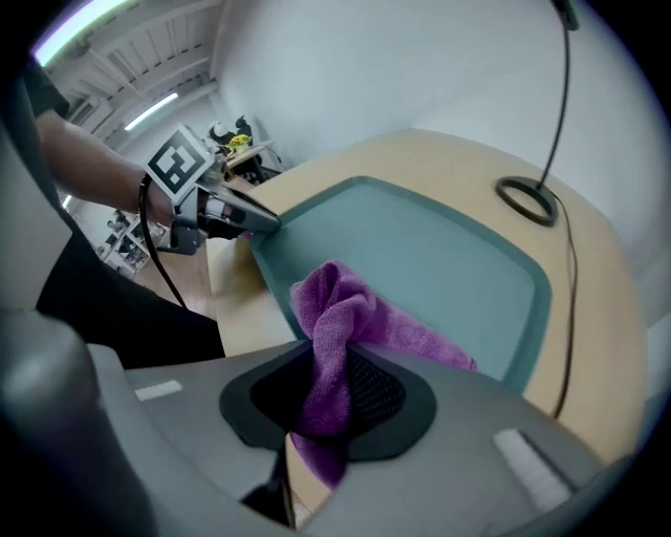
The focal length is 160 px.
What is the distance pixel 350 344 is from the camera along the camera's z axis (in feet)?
0.320

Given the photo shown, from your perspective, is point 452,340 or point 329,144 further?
point 329,144

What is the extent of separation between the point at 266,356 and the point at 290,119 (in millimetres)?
1851

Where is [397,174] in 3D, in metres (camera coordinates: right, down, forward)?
(0.129, -0.180, 0.283)

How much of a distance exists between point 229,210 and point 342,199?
0.175 m

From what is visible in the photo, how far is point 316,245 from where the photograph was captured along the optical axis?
7.94 inches

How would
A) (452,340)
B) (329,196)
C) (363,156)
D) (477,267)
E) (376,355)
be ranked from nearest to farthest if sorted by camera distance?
(376,355), (452,340), (477,267), (329,196), (363,156)

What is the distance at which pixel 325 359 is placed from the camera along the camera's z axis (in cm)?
9.4

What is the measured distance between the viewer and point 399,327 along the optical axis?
0.123 meters

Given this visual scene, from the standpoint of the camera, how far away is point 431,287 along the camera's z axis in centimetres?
13.8

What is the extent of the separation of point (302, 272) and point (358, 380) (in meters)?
0.125

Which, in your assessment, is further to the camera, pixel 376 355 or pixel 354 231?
pixel 354 231

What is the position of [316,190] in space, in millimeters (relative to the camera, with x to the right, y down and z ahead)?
(-37, -151, 306)

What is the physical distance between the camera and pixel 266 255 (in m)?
0.211

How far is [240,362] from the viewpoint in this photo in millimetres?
64

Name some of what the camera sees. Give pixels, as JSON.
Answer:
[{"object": "purple cloth", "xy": [342, 315]}]

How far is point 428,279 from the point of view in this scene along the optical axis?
14.4cm

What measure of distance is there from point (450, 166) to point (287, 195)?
0.372 meters
